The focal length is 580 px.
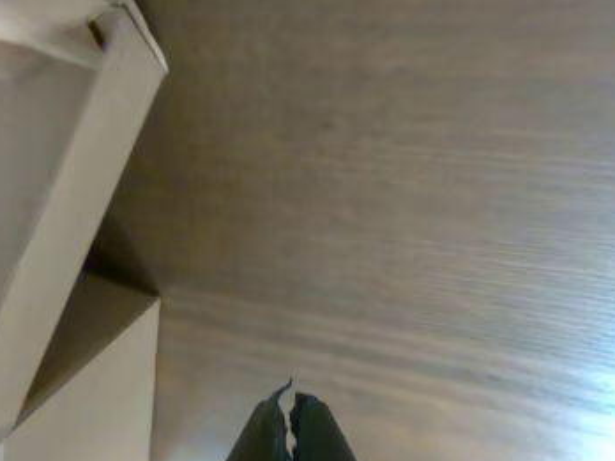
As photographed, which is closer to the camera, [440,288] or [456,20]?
[456,20]

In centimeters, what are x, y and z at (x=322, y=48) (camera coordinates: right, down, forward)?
(0.5, -6.5, 20.4)

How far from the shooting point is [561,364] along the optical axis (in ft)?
0.73

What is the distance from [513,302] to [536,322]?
1.1cm

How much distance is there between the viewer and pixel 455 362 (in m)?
0.24

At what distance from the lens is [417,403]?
24.9 centimetres

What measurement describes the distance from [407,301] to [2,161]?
0.16m

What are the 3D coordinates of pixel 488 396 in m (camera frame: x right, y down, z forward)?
(0.074, 0.068, 0.237)

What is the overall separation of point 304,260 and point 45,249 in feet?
0.33

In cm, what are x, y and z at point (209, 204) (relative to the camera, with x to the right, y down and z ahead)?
(-4.2, -1.1, 24.2)

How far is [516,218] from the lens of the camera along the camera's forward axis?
206 millimetres

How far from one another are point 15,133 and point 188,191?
0.230 ft

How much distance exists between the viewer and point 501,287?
0.22 meters

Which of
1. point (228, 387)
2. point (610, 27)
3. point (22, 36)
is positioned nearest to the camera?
point (610, 27)

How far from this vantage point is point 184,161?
9.39 inches

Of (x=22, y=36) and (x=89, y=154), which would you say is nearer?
(x=89, y=154)

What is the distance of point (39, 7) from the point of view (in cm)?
19.8

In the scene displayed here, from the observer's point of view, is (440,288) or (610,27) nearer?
(610,27)

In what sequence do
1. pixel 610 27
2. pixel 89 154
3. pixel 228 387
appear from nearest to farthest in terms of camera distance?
pixel 610 27 → pixel 89 154 → pixel 228 387

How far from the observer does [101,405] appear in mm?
240

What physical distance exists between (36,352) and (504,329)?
17.2 cm

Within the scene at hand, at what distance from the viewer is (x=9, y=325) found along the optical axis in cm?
18.1

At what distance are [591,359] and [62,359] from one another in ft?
0.66
